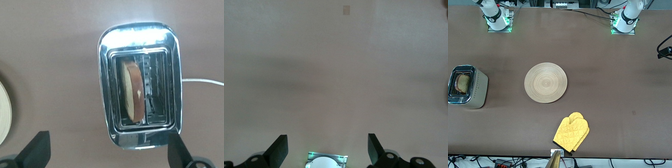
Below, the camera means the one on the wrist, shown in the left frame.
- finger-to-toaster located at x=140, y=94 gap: 0.170 meters
